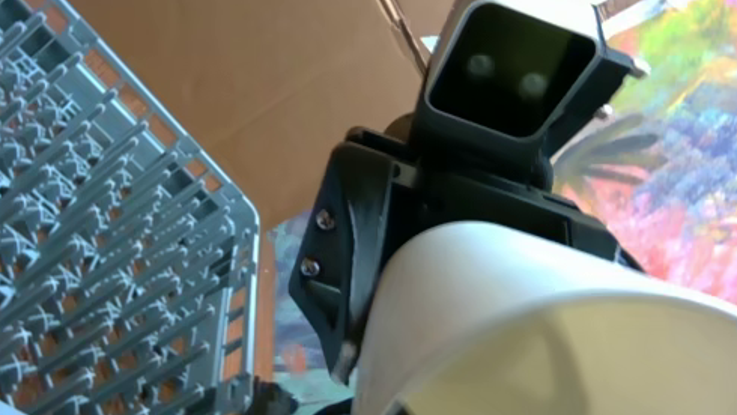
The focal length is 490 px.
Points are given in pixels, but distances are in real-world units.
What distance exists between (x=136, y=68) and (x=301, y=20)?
0.28m

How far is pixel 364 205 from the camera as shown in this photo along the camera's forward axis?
15.6 cm

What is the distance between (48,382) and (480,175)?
1.251ft

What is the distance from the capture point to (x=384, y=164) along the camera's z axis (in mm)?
170

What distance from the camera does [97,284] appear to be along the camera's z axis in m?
0.47

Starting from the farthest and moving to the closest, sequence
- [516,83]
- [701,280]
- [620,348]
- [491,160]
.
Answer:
[701,280], [491,160], [516,83], [620,348]

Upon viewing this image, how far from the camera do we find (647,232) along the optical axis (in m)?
0.98

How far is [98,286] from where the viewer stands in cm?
46.5

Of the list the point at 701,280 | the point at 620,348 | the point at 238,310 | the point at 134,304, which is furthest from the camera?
the point at 701,280

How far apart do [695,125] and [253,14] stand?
2.629ft

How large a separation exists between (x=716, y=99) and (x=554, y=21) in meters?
0.95

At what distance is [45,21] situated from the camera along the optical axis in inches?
22.15

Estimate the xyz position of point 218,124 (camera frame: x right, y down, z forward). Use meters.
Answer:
(-0.268, -0.149, 0.861)

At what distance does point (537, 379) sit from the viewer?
0.422ft

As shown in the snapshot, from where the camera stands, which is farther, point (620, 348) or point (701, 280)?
point (701, 280)

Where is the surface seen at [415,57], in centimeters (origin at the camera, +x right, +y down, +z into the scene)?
(8.1, -26.3, 88.5)

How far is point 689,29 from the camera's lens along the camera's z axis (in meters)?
0.88

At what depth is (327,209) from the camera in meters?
0.17

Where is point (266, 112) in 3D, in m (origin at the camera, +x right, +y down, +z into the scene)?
(-0.184, -0.171, 0.874)

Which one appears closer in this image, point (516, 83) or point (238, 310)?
point (516, 83)

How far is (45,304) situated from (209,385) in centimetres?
17.4

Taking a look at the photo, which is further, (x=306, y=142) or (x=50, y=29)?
(x=306, y=142)

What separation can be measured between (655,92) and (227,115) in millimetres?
755
